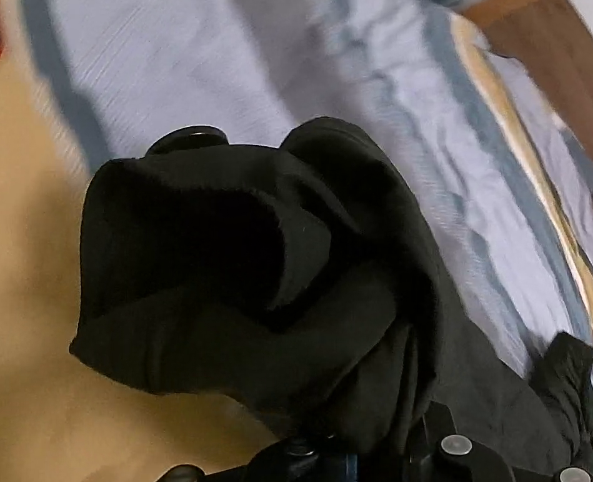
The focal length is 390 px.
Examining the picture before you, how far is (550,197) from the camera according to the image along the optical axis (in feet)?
3.438

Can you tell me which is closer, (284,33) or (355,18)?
(284,33)

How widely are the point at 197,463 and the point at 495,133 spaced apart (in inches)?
36.92

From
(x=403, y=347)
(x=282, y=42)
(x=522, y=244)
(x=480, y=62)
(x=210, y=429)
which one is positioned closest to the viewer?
(x=403, y=347)

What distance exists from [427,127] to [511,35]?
1.168m

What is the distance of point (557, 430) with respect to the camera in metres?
0.369

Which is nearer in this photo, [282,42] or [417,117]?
[282,42]

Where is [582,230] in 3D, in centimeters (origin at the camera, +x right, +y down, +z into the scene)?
(100.3, -5.4, 109.6)

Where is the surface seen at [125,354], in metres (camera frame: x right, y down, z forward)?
(-0.054, 0.033, 0.107)

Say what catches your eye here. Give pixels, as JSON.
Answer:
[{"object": "black sleeve cuff", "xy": [245, 282]}]

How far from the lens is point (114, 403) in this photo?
0.161 meters

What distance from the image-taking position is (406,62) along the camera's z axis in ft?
1.880

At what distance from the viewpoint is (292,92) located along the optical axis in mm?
333

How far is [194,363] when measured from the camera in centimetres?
9.8

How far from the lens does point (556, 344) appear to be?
0.464 m

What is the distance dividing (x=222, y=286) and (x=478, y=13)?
1.695 meters

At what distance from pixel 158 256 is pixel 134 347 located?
0.028 m

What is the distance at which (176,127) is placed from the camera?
0.782 ft
